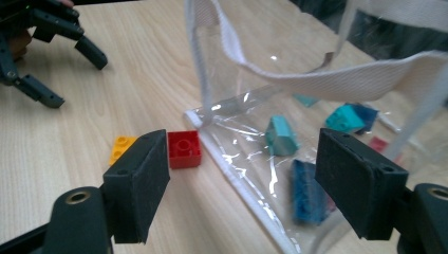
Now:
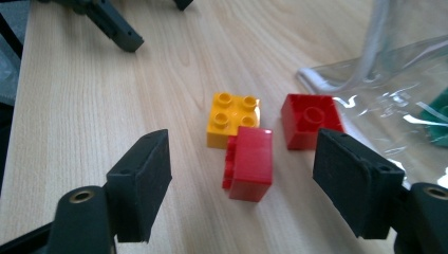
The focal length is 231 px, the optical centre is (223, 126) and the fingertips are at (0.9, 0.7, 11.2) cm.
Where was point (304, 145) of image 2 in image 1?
[180, 165]
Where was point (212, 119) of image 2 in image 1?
[112, 155]
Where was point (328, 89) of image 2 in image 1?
[199, 125]
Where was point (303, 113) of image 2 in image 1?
[176, 144]
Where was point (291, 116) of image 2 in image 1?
[168, 147]
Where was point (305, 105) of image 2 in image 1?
[178, 138]
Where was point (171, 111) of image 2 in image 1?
[88, 151]
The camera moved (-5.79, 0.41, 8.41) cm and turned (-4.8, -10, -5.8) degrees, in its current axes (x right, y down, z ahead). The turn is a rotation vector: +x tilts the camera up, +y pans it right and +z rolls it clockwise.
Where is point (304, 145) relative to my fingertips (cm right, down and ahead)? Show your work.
In image 1: (180, 165)
Lens distortion: small
Without the rotation = (180, 165) rotated by (4.8, 10, 5.8) degrees = (218, 142)
Parallax in x = 218 - 304 = -86 px
Pixels from centre = 218 - 223 = -5 px
Depth = (focal length * move right - pixels from centre * move ahead) / parallax = (231 * (-5.79) - (-5) * 8.41) / (-86) = (-1337.49 - (-42.05)) / (-86) = -1295.44 / (-86) = 15.1 cm
Right of the camera = (x - centre x) * depth / focal length = (304 - 223) * 15.1 / 231 = 5.3 cm
Down from the camera = (y - centre y) * depth / focal length = (145 - 126) * 15.1 / 231 = 1.2 cm
From the fingertips = (right, down, depth) - fingertips = (5.3, 1.2, 15.1) - (0.9, 0.7, 11.2) = (4.4, 0.5, 3.9) cm
Would closing now pinch that exact spot? no
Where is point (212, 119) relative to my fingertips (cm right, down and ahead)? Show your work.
In image 1: (112, 155)
Lens distortion: small
Without the rotation = (112, 155) rotated by (4.8, 10, 5.8) degrees = (157, 126)
Parallax in x = 157 - 212 = -55 px
Pixels from centre = 157 - 223 = -66 px
Depth = (focal length * move right - pixels from centre * move ahead) / parallax = (231 * (-5.79) - (-66) * 8.41) / (-55) = (-1337.49 - (-555.06)) / (-55) = -782.43 / (-55) = 14.2 cm
Right of the camera = (x - centre x) * depth / focal length = (212 - 223) * 14.2 / 231 = -0.7 cm
Down from the camera = (y - centre y) * depth / focal length = (119 - 126) * 14.2 / 231 = -0.4 cm
From the fingertips = (right, down, depth) - fingertips = (-0.7, -0.4, 14.2) - (0.9, 0.7, 11.2) = (-1.6, -1.1, 3.0) cm
Would closing now pinch that exact spot? no
